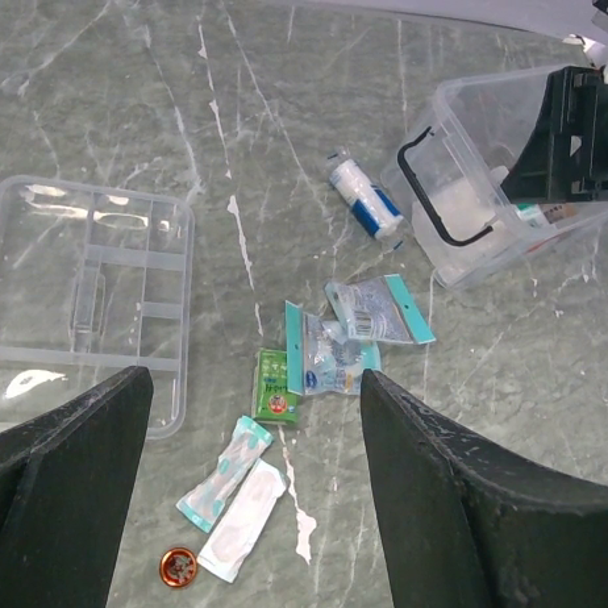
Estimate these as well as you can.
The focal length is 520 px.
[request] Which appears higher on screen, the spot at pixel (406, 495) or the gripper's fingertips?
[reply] The gripper's fingertips
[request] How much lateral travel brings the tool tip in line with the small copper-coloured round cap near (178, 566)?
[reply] Left: 6.9 cm
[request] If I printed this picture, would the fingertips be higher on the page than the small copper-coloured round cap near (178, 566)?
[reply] Yes
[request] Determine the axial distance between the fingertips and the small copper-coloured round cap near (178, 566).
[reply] Approximately 1.6 cm
